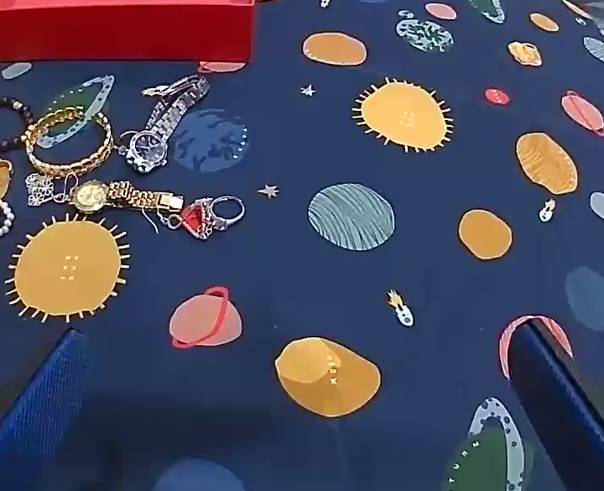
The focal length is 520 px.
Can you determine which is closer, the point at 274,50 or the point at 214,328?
the point at 214,328

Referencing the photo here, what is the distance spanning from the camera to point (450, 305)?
0.271 metres

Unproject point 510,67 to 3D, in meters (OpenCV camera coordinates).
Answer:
(0.182, -0.150, 0.406)

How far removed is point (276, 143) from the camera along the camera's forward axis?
0.327 metres

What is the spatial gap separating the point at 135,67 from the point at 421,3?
0.277m

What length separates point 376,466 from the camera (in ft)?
0.722

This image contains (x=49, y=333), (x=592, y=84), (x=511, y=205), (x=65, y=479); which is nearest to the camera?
(x=65, y=479)

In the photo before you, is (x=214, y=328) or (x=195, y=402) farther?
(x=214, y=328)

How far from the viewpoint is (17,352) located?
0.230 meters

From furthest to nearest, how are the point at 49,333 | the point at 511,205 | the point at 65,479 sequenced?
the point at 511,205 > the point at 49,333 > the point at 65,479

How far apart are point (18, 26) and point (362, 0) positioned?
305mm

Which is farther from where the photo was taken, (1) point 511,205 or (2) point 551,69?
(2) point 551,69

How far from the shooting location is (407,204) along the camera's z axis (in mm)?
308

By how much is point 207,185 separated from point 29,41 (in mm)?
196

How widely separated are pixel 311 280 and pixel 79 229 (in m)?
0.133

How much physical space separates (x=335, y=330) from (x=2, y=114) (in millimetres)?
273

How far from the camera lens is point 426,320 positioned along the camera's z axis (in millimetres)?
265

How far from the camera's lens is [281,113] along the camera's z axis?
0.341 metres

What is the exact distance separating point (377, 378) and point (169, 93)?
0.233 metres

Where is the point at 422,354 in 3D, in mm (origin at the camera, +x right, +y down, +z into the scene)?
(60, 56, 254)

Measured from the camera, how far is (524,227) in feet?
1.002

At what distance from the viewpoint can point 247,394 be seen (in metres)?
0.234

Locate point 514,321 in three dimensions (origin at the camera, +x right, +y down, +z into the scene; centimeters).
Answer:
(11.6, 4.4, 26.8)
